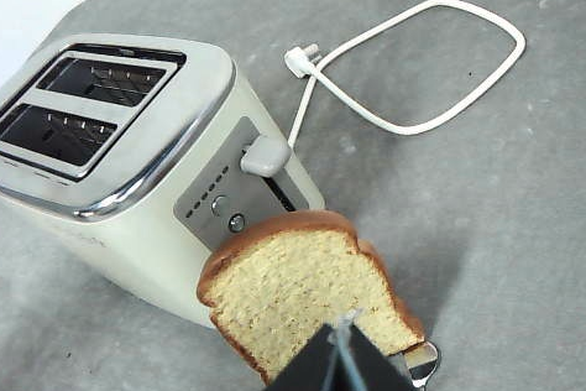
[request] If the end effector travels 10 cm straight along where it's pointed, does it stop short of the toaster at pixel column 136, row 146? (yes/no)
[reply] Yes
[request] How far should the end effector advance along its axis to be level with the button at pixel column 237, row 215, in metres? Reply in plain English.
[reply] The remaining forward travel before the fingers are even with the button at pixel column 237, row 215 is 0.244 m.
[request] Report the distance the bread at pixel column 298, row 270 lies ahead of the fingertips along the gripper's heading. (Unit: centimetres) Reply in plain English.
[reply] The approach depth from the fingertips to the bread at pixel column 298, row 270 is about 15.4 cm.
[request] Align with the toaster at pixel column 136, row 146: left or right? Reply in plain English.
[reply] Measured against the claw, the toaster at pixel column 136, row 146 lies left.
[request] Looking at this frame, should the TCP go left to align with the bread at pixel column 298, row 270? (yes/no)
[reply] Yes
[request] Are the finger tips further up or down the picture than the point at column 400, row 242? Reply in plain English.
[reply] In the picture, the finger tips appear further down.
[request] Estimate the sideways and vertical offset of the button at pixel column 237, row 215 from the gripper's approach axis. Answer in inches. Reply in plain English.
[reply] The in-plane displacement from the gripper axis to the button at pixel column 237, row 215 amounts to 3.0 in left and 2.3 in down.
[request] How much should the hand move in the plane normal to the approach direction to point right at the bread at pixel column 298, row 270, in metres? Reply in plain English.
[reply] The sideways and vertical offset from the gripper's axis to the bread at pixel column 298, row 270 is 0.026 m left and 0.058 m down.
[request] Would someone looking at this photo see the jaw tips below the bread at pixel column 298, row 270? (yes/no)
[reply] Yes.
